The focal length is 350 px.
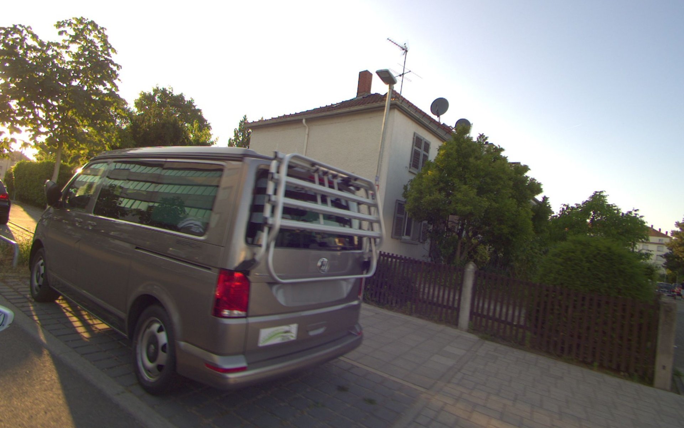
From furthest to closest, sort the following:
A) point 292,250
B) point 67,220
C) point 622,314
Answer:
point 622,314
point 67,220
point 292,250

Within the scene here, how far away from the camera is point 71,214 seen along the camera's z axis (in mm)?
3996

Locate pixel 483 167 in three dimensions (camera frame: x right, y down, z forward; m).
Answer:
(3.90, -1.51, 9.76)

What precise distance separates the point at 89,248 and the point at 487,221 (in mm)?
9651

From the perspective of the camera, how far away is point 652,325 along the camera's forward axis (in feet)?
16.6

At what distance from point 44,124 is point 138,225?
5.26 m

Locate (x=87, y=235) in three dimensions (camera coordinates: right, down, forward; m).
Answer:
(-2.61, 0.11, 3.58)

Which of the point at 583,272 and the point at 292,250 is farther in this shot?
the point at 583,272

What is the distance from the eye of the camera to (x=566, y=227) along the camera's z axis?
66.1ft

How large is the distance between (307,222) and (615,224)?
21774mm

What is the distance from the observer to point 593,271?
17.6ft

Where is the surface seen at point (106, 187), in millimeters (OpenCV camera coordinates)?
(-2535, -367, 3763)

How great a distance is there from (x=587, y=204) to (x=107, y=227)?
75.4 ft

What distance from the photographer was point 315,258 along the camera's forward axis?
2.89 meters

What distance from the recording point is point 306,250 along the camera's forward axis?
2787mm

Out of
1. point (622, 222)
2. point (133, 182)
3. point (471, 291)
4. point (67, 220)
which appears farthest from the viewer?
point (622, 222)

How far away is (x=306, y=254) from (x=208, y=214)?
0.79m

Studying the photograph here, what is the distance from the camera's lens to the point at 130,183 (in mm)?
3332

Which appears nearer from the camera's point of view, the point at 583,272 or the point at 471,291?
the point at 583,272

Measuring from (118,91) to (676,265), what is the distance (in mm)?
73324

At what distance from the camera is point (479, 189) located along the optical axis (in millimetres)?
10730

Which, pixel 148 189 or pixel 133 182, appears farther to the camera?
pixel 133 182

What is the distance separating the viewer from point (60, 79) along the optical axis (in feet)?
19.2
